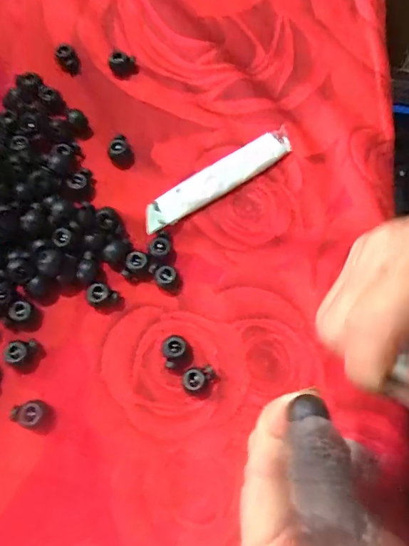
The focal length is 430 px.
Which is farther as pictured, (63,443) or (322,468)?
(63,443)

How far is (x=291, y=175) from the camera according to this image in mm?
284

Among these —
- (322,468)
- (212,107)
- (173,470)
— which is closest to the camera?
(322,468)

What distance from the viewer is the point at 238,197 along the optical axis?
278 millimetres

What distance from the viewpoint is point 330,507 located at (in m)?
0.146

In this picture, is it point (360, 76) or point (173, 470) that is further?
point (360, 76)

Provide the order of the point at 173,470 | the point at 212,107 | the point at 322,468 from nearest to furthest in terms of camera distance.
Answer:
the point at 322,468 → the point at 173,470 → the point at 212,107

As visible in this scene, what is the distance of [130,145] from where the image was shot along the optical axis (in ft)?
0.955

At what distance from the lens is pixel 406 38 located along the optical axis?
82.9 centimetres

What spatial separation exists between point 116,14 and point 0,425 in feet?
0.993

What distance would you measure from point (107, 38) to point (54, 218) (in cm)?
16.1

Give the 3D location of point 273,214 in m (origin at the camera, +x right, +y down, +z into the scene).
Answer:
(0.045, -0.037, 0.276)

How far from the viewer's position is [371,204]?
27.2cm

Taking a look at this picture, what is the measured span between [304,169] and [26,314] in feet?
0.648

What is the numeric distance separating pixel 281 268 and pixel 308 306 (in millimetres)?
29

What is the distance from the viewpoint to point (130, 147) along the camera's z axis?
289 millimetres

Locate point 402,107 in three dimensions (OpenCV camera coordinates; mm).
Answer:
(280, -232, 605)

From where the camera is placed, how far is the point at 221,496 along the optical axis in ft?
0.738

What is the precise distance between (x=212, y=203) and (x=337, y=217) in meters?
0.080

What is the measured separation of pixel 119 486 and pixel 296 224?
184 millimetres

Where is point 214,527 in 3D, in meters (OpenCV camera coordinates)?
(0.005, 0.131, 0.220)

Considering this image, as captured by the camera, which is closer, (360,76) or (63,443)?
(63,443)

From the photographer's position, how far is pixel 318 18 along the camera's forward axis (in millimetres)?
331
